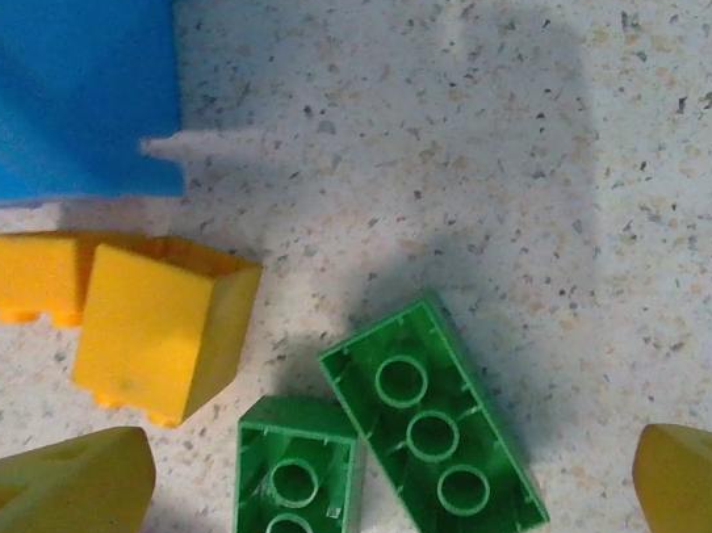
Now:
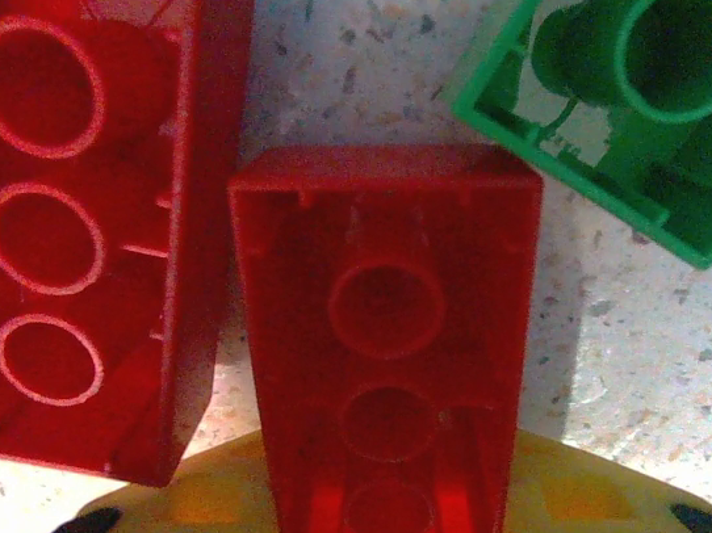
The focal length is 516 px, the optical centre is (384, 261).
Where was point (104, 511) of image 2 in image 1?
on the gripper
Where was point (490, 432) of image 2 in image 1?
on the gripper
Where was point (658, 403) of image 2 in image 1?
out of view
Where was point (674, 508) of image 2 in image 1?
on the gripper
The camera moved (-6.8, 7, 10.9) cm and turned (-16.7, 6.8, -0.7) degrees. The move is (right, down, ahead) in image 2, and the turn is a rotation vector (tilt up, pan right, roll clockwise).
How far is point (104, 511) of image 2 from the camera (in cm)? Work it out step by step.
In image 1: it moves with the camera, so can't triangulate
Depth by eye: about 6.2 cm
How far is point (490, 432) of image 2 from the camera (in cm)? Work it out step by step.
In image 1: it moves with the camera, so can't triangulate
Depth by eye: about 6.3 cm
